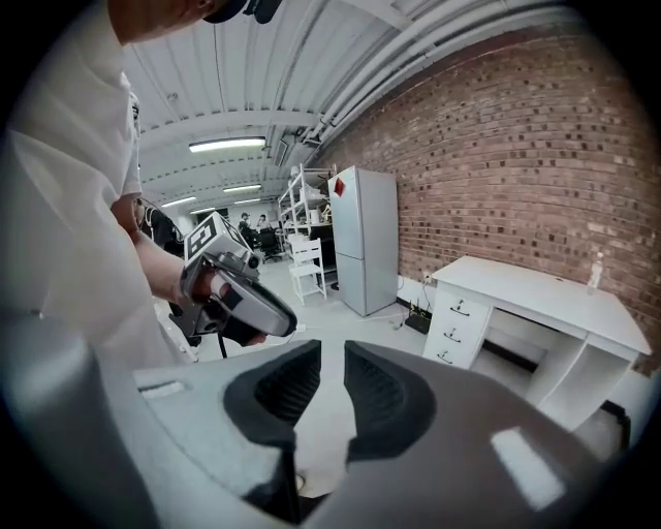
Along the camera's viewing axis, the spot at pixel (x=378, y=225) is 1.5 m out.
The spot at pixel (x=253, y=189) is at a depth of 5.0 m.
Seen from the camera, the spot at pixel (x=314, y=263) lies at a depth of 2.6 m.
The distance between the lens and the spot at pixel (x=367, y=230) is 1.4 m.
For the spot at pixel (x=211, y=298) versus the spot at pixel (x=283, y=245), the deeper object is the spot at pixel (x=283, y=245).
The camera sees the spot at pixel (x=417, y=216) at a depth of 1.4 m.
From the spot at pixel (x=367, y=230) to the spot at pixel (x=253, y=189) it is 5.2 m.
